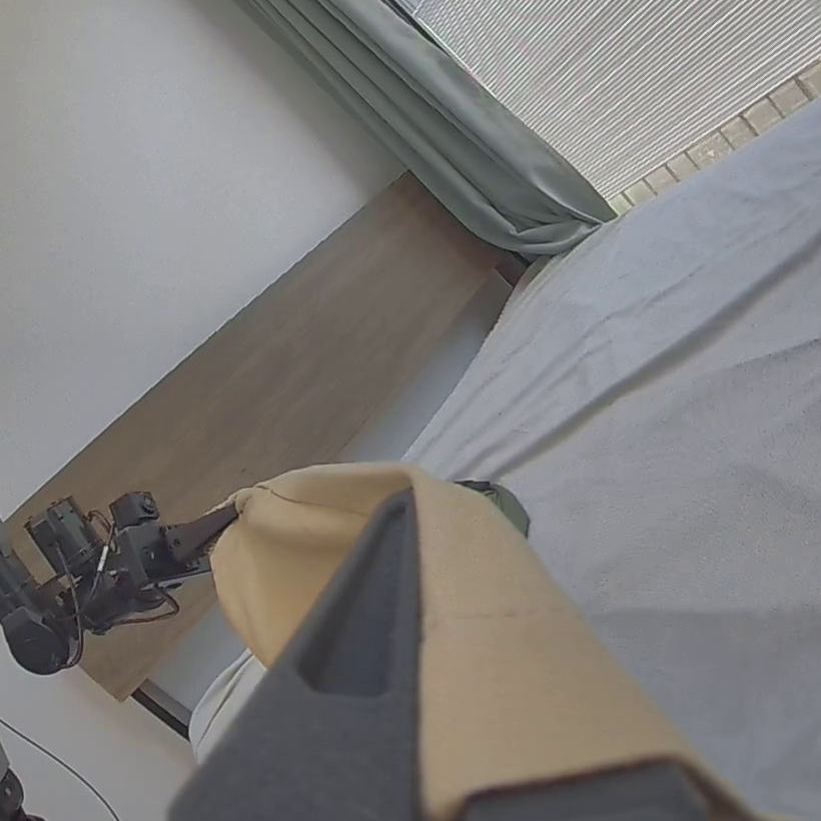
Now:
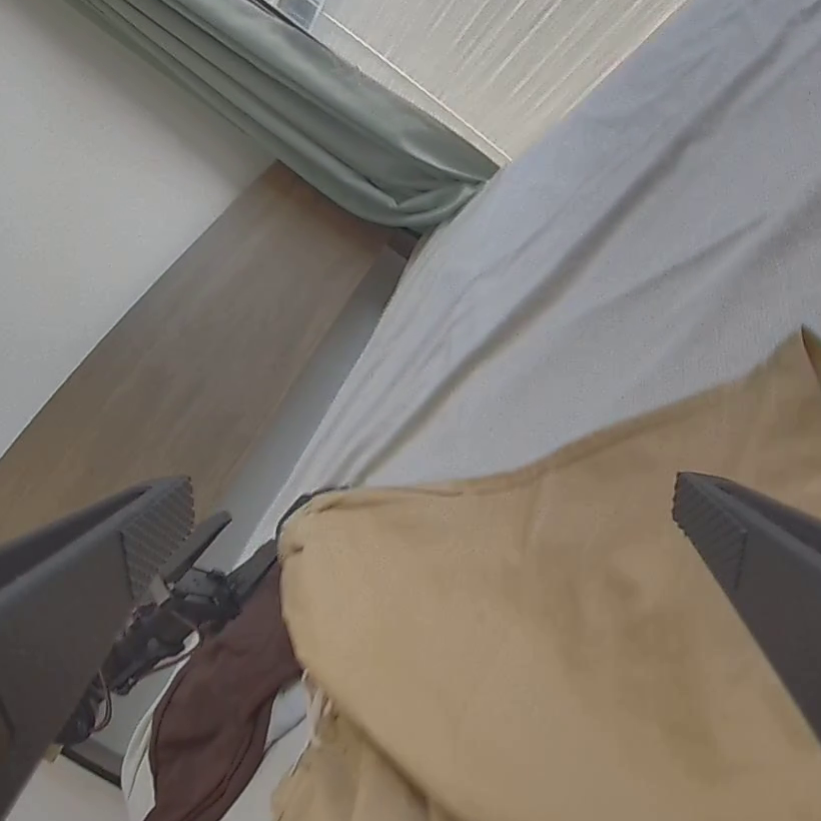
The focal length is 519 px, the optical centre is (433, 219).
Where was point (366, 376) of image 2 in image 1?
[482, 387]
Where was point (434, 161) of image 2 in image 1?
[558, 198]
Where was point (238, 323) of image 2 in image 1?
[360, 319]
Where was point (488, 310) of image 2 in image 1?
[626, 348]
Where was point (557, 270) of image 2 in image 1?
[701, 325]
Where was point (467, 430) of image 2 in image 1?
[616, 445]
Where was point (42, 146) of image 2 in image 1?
[192, 125]
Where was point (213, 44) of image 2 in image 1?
[367, 56]
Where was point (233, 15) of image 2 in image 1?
[391, 33]
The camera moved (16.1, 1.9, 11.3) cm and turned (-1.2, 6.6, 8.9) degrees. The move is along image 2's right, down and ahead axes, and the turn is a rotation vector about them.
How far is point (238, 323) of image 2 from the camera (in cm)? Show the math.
In image 1: (360, 319)
Lens distortion: too large to triangulate
Estimated depth ≈ 114.3 cm
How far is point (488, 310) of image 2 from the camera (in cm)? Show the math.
In image 1: (626, 348)
Lens distortion: too large to triangulate
Estimated depth ≈ 67.7 cm
